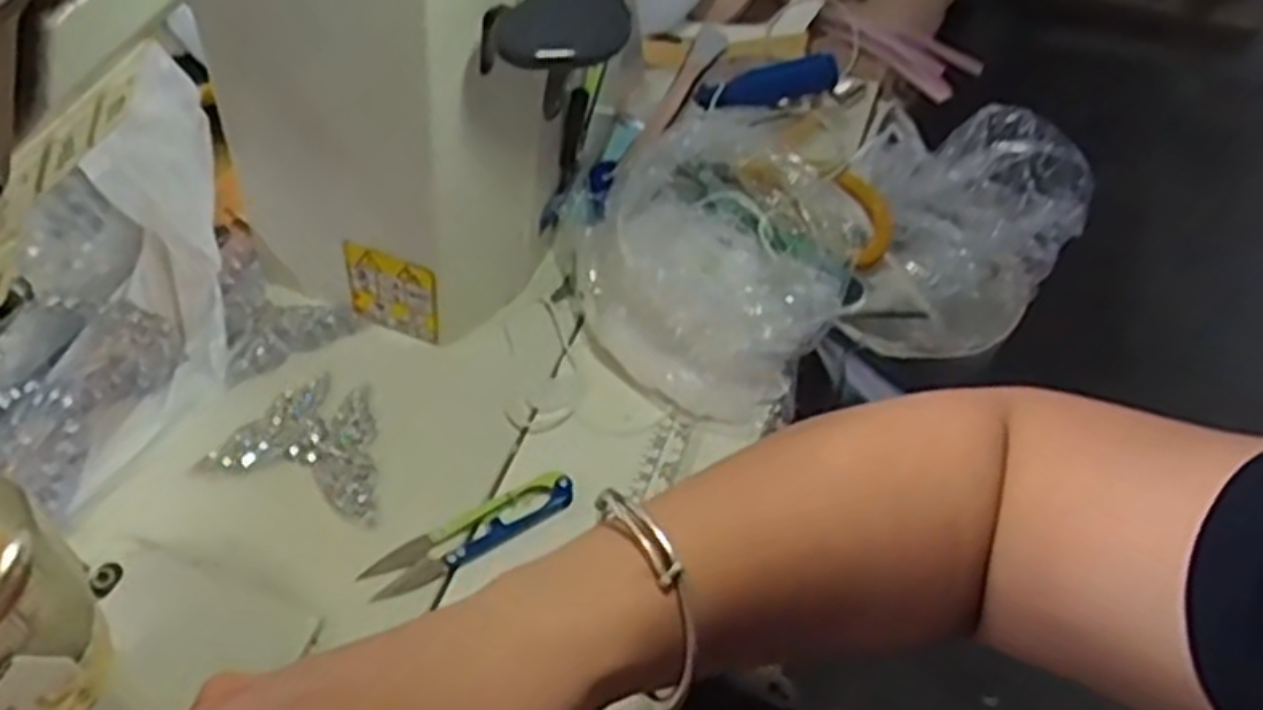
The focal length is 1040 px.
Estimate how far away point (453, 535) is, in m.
0.48
